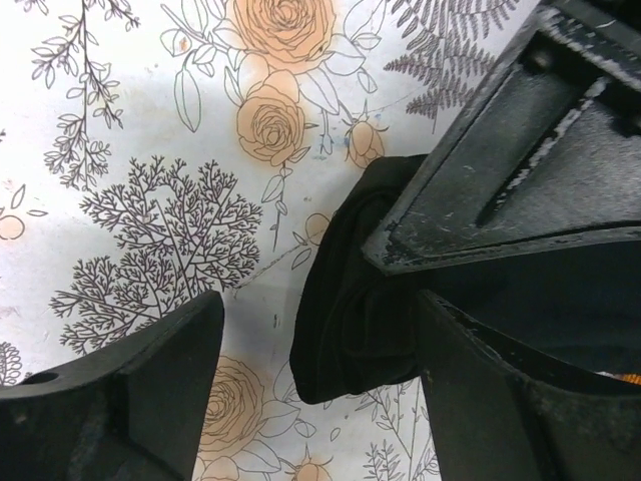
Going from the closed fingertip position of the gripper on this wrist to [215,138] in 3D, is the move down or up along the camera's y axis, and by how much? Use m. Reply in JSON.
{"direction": "up", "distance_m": 0.056}

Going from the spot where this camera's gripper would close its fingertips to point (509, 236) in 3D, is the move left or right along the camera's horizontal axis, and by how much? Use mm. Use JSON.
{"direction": "right", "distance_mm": 56}

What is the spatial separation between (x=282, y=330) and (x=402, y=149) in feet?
0.292

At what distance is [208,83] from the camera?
0.149 meters

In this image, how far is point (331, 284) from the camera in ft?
0.490

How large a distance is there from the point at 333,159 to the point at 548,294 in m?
0.115

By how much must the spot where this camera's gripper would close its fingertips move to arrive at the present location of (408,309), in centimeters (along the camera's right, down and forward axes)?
(3.3, 0.5, 0.6)

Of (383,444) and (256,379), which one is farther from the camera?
(383,444)

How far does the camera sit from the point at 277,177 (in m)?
0.162

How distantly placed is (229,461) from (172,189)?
0.342ft

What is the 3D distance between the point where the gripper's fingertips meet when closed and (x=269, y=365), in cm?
3.8

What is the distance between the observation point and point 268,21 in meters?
0.156

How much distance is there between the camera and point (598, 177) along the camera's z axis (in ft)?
0.373

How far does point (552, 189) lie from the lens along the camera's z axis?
11.8 cm

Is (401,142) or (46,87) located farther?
(401,142)

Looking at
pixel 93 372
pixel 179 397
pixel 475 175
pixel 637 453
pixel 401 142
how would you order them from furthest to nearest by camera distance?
pixel 401 142 → pixel 475 175 → pixel 179 397 → pixel 93 372 → pixel 637 453

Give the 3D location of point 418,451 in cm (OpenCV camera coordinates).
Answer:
(4.6, 9.8, 20.0)

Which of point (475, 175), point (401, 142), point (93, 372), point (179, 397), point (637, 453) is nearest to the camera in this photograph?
point (637, 453)

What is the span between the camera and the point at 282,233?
0.165 m

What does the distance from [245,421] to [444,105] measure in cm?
15.5

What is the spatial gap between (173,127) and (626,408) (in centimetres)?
14.2

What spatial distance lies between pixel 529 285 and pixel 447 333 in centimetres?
10.8

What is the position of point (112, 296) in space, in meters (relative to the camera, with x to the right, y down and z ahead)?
(-0.069, 0.018, 0.142)

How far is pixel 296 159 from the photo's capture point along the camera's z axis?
0.540ft

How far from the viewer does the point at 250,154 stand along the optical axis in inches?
6.19

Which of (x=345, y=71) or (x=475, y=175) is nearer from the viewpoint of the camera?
(x=475, y=175)

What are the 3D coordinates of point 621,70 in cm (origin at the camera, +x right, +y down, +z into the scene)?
(7.0, -3.9, 10.0)
